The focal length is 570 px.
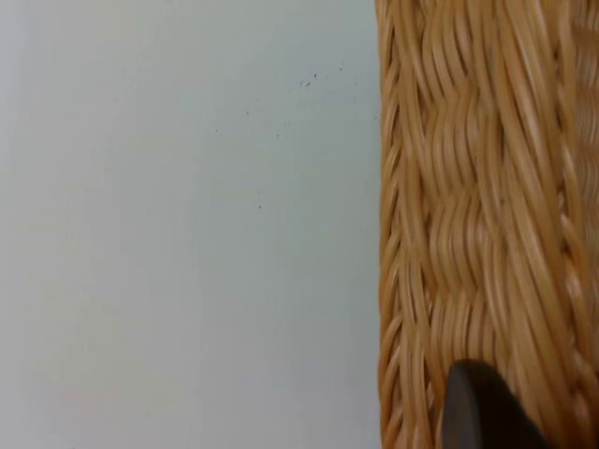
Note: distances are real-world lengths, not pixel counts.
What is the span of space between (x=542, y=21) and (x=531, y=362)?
6.6 centimetres

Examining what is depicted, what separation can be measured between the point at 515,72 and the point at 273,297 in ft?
0.552

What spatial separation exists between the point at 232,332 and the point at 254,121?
9.7 cm

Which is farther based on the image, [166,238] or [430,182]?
[166,238]

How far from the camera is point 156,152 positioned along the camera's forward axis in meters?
0.240

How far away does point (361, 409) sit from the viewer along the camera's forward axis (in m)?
0.278

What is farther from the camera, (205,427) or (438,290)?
(205,427)

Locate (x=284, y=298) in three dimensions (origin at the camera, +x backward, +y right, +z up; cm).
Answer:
(-26.3, -0.9, -2.9)

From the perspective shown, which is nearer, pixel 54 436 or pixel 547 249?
pixel 547 249

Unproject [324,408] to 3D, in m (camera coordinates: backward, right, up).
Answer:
(-0.267, 0.010, -0.081)

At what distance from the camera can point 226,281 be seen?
0.817 feet

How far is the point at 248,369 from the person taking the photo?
0.821 feet

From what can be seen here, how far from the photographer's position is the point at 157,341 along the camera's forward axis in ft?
0.759

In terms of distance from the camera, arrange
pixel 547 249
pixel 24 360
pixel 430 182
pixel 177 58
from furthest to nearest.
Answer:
pixel 177 58, pixel 24 360, pixel 430 182, pixel 547 249

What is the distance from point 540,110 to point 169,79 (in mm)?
175

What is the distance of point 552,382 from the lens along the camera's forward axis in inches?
4.02

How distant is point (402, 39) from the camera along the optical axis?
0.144m

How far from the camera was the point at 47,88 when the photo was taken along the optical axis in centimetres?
22.1

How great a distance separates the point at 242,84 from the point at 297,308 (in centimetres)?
10.6

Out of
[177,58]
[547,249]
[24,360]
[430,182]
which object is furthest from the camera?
[177,58]

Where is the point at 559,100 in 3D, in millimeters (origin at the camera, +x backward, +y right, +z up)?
(-112, 49, 26)

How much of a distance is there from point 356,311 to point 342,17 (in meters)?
0.151

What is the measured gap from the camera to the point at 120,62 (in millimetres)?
236
